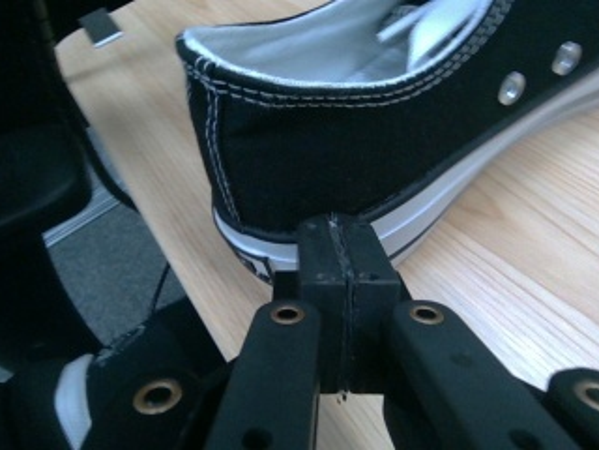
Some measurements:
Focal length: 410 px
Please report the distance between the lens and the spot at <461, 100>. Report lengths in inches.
4.6
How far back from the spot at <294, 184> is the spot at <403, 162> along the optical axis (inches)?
0.9
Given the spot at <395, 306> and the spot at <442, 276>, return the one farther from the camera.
spot at <442, 276>
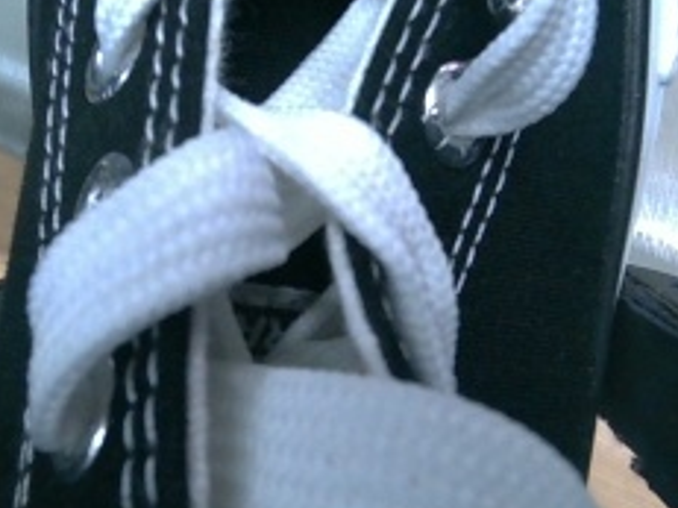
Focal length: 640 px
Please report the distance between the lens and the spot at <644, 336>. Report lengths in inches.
3.3
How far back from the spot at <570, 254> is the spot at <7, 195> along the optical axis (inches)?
11.2
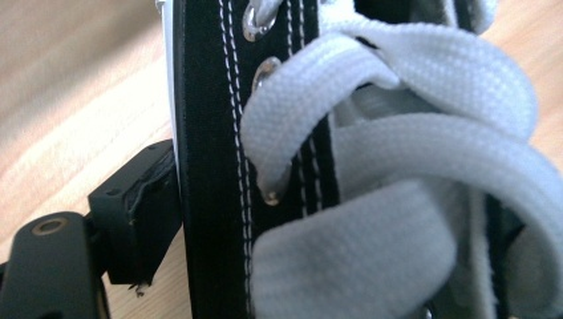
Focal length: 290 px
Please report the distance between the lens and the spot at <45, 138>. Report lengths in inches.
4.6
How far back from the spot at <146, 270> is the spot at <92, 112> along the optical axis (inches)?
1.7
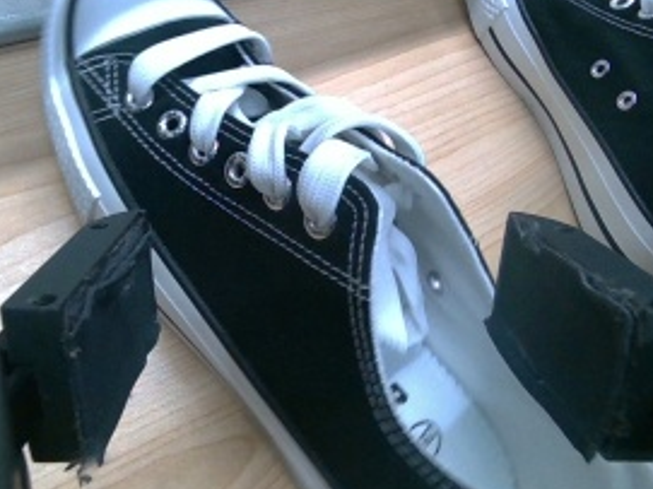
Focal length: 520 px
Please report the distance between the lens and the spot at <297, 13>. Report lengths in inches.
11.0
